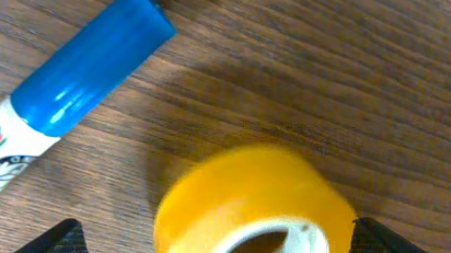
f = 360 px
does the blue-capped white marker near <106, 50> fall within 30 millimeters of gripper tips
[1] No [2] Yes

[1] No

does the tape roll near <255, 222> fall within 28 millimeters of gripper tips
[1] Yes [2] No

[1] Yes

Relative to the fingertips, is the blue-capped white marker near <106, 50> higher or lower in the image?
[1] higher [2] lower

[1] higher

